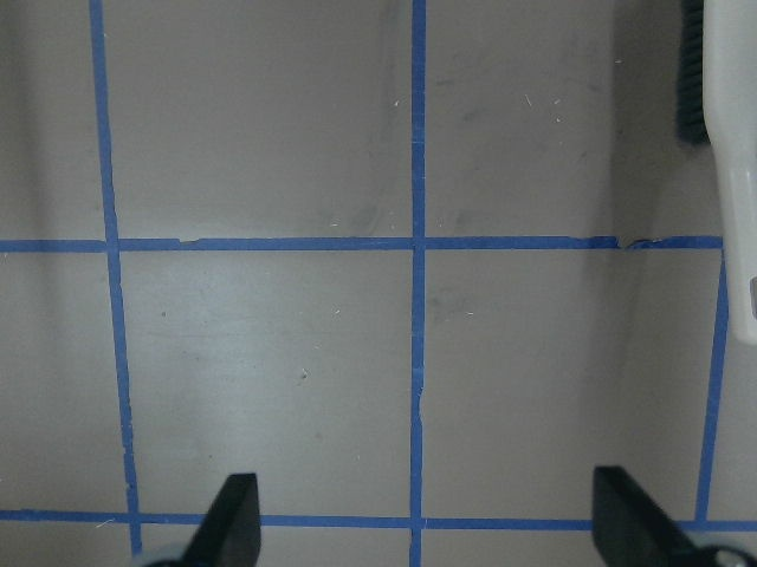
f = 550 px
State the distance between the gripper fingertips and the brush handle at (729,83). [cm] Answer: Approx. 33.9cm.
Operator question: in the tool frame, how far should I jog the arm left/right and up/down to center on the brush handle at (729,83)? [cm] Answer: Right: 20.8cm / up: 16.7cm.
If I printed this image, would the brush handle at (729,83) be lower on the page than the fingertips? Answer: No.
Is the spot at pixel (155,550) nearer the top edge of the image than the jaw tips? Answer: No.
